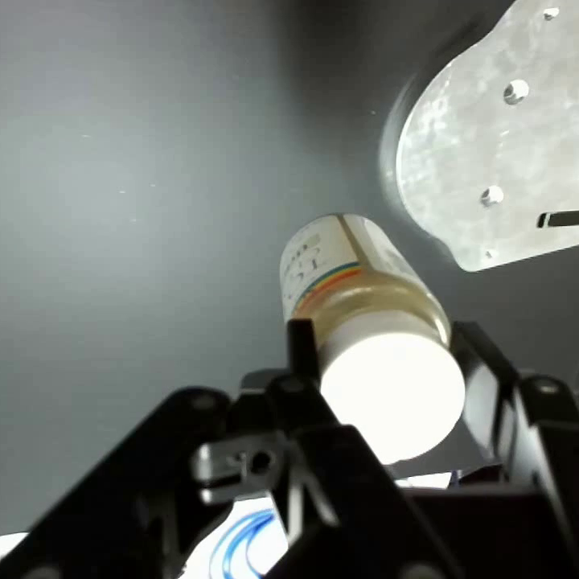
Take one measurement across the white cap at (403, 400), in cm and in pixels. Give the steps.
Actual span: about 4.3 cm
Endpoints: (351, 318), (433, 447)
Span in the image = sqrt((433 - 351)^2 + (447 - 318)^2) = 153 px
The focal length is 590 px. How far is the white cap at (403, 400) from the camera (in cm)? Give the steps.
Depth = focal length * actual span / span in the image = 590 * 4.3 / 153 = 16.6 cm
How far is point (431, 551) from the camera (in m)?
0.073
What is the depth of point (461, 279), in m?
0.461
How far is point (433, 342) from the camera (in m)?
0.155
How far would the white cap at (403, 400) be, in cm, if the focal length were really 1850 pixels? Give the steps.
Depth = focal length * actual span / span in the image = 1850 * 4.3 / 153 = 52.0 cm
